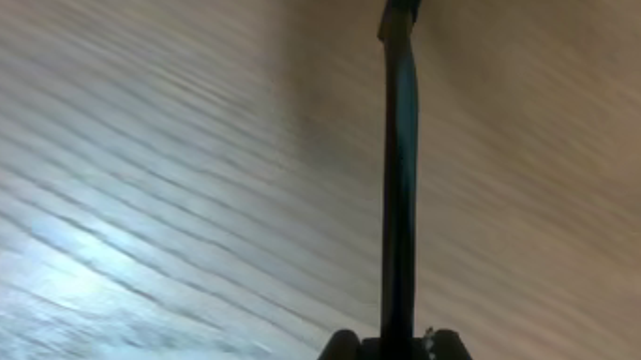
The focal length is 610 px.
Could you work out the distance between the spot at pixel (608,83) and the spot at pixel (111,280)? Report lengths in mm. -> 182
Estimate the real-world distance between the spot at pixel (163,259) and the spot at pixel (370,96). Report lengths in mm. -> 85
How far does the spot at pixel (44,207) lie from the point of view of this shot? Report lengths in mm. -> 198
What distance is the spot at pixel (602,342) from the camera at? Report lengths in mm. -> 229
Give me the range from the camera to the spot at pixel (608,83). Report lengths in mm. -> 207
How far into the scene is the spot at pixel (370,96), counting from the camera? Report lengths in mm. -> 200
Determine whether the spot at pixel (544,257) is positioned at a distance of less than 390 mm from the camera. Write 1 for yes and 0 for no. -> 1
